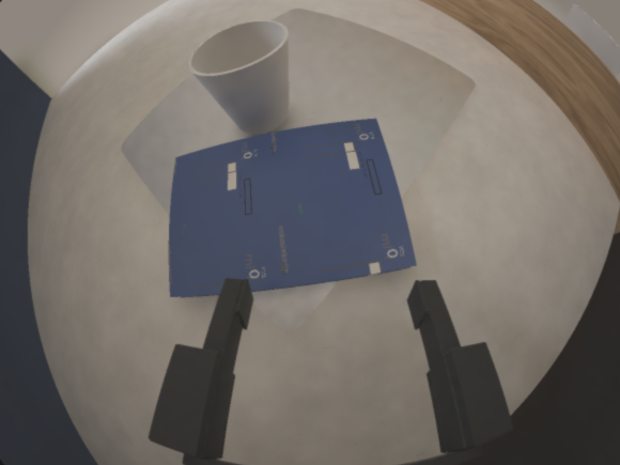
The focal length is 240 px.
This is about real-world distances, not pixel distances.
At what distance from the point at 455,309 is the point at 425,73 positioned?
294mm

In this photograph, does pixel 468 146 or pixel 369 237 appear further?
pixel 468 146

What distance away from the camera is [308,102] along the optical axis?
9.87 inches

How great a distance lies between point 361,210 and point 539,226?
0.727 feet

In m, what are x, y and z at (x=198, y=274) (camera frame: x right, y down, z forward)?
(-0.097, 0.036, 0.194)

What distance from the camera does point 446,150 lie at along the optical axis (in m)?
0.224

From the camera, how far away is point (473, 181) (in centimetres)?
21.2

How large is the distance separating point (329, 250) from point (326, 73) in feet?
0.748

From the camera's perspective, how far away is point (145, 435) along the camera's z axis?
17.1cm

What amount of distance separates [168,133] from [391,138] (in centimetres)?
27.4

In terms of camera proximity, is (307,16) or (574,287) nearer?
(574,287)

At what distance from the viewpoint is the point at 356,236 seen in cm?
19.0

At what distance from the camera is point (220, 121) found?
0.256 metres

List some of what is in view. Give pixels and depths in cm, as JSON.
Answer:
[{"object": "book", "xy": [287, 211], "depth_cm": 20.0}, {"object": "cup", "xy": [251, 83], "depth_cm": 16.6}]

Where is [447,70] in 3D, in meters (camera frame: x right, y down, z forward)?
(0.194, -0.233, 0.254)

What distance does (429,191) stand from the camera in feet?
0.702

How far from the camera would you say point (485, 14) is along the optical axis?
0.254 metres
